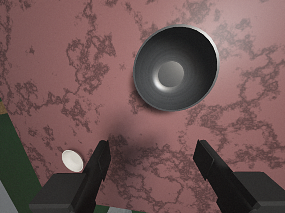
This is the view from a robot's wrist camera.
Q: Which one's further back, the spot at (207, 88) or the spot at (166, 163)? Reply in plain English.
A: My answer is the spot at (166, 163).
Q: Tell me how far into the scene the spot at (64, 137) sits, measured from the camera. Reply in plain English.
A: Somewhere near 30.8 centimeters.
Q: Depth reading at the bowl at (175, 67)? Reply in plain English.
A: Close to 18.9 centimeters.
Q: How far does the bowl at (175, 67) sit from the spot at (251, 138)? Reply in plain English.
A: I'd say 20.5 centimeters.
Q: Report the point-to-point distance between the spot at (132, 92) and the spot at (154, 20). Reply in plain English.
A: It comes to 14.3 centimeters.
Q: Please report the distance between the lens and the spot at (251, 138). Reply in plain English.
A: Estimated at 19.2 centimeters.
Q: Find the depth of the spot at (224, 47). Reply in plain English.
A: I'd estimate 16.8 centimeters.
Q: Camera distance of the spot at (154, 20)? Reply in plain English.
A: Roughly 18.3 centimeters from the viewpoint.
